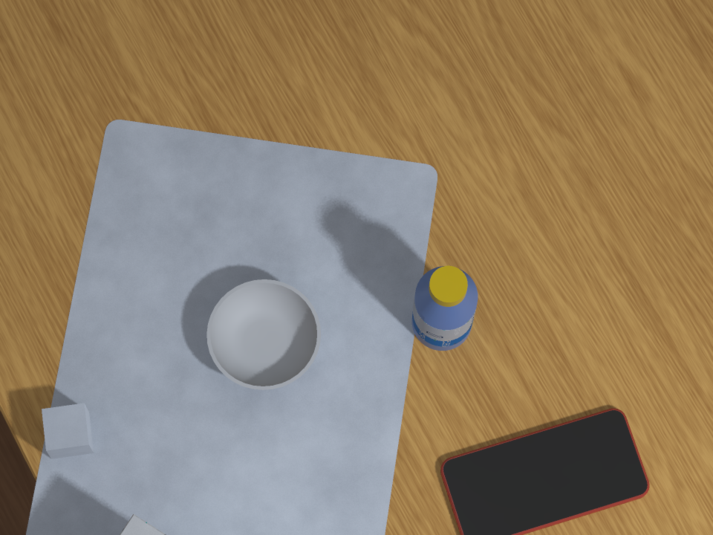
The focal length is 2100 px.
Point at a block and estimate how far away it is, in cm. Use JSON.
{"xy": [67, 431], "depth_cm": 169.4}
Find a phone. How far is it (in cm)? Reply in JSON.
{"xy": [546, 476], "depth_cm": 171.4}
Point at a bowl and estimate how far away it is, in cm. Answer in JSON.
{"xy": [264, 334], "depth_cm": 175.0}
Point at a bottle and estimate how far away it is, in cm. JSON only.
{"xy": [444, 307], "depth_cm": 166.0}
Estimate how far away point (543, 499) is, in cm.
170.9
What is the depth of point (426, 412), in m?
1.737
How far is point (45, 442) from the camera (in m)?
1.692
